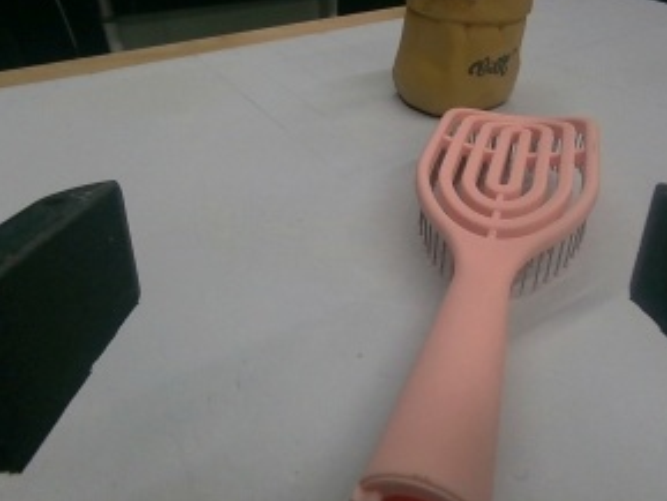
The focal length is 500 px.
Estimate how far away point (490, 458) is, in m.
0.116
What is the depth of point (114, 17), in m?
1.498
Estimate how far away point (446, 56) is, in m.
0.304
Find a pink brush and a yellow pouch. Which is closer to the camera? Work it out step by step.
Pink brush: at (508, 167), depth: about 21.5 cm
Yellow pouch: at (455, 63), depth: about 30.4 cm
Compare the depths: 21.5 < 30.4
Closer: pink brush
